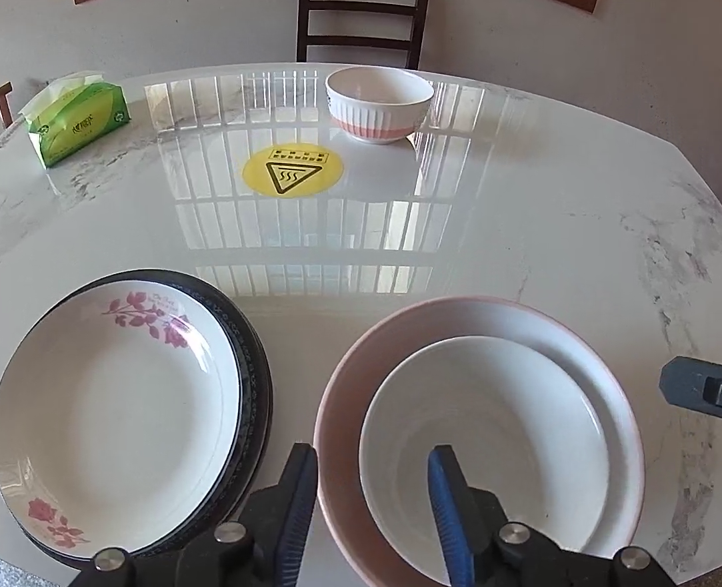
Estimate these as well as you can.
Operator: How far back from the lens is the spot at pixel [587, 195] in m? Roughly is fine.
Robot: 0.41 metres.
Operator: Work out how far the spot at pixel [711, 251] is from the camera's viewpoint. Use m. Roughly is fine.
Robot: 0.39 metres.
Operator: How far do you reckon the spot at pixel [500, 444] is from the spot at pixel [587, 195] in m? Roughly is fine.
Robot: 0.36 metres.
